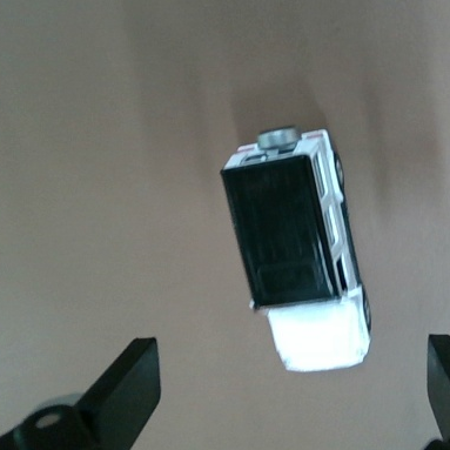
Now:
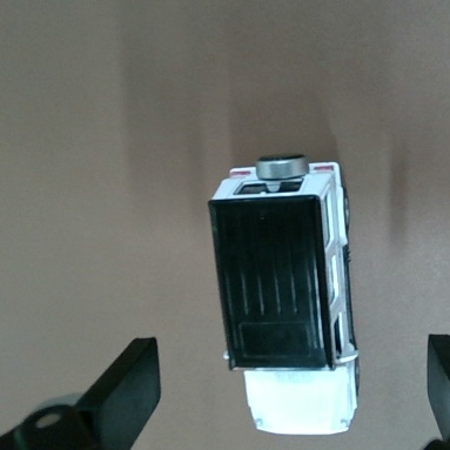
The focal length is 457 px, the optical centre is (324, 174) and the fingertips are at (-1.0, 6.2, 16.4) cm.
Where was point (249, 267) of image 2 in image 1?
[259, 220]
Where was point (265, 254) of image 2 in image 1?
[271, 208]
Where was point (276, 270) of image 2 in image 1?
[282, 220]
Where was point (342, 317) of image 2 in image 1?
[345, 260]
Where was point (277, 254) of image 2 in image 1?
[281, 207]
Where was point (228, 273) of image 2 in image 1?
[243, 227]
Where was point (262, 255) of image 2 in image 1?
[268, 209]
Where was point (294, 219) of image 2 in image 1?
[291, 176]
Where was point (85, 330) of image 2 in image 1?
[127, 299]
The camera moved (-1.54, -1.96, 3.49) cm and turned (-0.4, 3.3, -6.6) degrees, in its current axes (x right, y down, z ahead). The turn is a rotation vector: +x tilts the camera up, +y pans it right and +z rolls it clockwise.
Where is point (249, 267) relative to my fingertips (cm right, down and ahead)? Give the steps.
Same point in image 1: (259, 220)
Lens distortion: small
Without the rotation = (259, 220) rotated by (0.4, -3.3, 6.6) degrees = (227, 208)
Shift in y = 208 - 267 = -59 px
Pixels from centre = 208 - 174 = 34 px
Depth = (focal length · move down - pixels from centre · move ahead) / shift = (457 · (-1.96) - 34 · 3.49) / (-59) = (-895.72 - 118.66) / (-59) = -1014.38 / (-59) = 17.2 cm
Right of the camera = (x - centre x) · depth / focal length = (249 - 324) · 17.2 / 457 = -2.8 cm
Down from the camera = (y - centre y) · depth / focal length = (267 - 174) · 17.2 / 457 = 3.5 cm
From the fingertips = (right, down, depth) - fingertips = (-2.8, 3.5, 17.2) - (-1.0, 6.2, 16.4) = (-1.8, -2.7, 0.8) cm
Between the fingers? no
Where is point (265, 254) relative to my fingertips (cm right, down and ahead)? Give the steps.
Same point in image 1: (271, 208)
Lens distortion: small
Without the rotation = (271, 208) rotated by (0.4, -3.3, 6.6) degrees = (241, 197)
Shift in y = 197 - 254 = -57 px
Pixels from centre = 197 - 174 = 23 px
Depth = (focal length · move down - pixels from centre · move ahead) / shift = (457 · (-1.96) - 23 · 3.49) / (-57) = (-895.72 - 80.27) / (-57) = -975.99 / (-57) = 17.1 cm
Right of the camera = (x - centre x) · depth / focal length = (265 - 324) · 17.1 / 457 = -2.2 cm
Down from the camera = (y - centre y) · depth / focal length = (254 - 174) · 17.1 / 457 = 3.0 cm
From the fingertips = (right, down, depth) - fingertips = (-2.2, 3.0, 17.1) - (-1.0, 6.2, 16.4) = (-1.2, -3.2, 0.7) cm
Between the fingers? no
